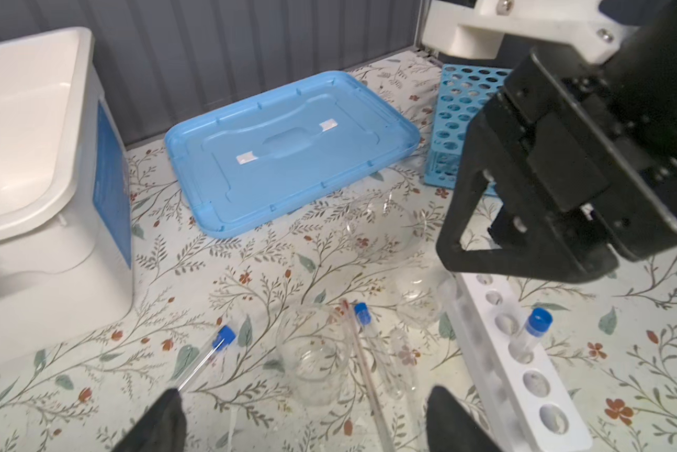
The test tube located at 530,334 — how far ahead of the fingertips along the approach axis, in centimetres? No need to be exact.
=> Looks like 13 cm.
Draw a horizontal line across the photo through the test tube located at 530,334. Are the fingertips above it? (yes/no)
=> No.
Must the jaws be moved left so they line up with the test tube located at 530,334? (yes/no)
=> no
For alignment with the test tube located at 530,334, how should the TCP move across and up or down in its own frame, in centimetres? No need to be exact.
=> Move the gripper 17 cm to the right and 11 cm down.
